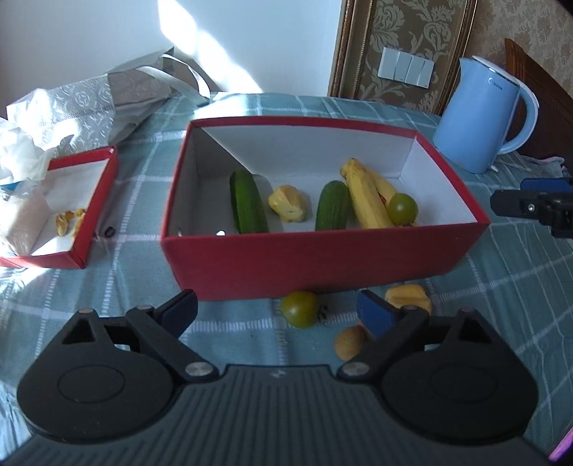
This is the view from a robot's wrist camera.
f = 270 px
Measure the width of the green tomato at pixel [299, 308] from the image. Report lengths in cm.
3 centimeters
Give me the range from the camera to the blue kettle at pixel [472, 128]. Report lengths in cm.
40 centimeters
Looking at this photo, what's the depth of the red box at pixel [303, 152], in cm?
34 centimeters
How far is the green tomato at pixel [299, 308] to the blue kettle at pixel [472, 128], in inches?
19 inches
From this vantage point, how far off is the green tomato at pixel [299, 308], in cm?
22 centimeters
